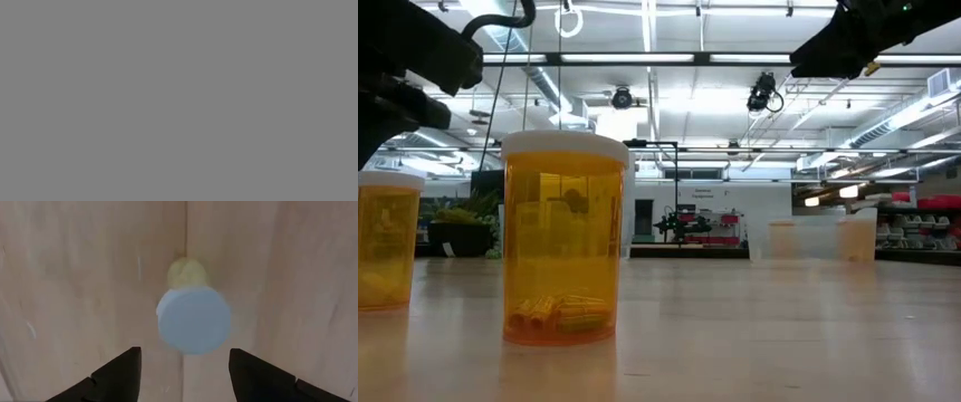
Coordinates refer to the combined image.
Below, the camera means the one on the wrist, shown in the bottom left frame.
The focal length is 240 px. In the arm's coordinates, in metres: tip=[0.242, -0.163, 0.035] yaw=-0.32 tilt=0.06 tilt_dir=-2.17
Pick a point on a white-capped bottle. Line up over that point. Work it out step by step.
White-capped bottle: at (193, 318)
Going straight down, the gripper lands at: (184, 317)
Gap right in the picture ≈ 0.000 m
Gap up in the picture ≈ 0.024 m
Picture right, in the arm's axes = (cos(yaw), sin(yaw)) = (cos(-0.32), sin(-0.32)) = (0.949, -0.315)
Picture up, in the arm's axes = (-sin(yaw), cos(yaw)) = (0.315, 0.949)
Move = gap right · picture right + gap up · picture up = 0.000 · (0.949, -0.315) + 0.024 · (0.315, 0.949) = (0.008, 0.023) m
Goal = tip + move = (0.242, -0.163) + (0.008, 0.023) = (0.250, -0.140) m
Distance to move = √(0.008² + 0.023²) = 0.024 m
Lined up already (within 0.02 m)? 0.024 ≥ 0.02, so no
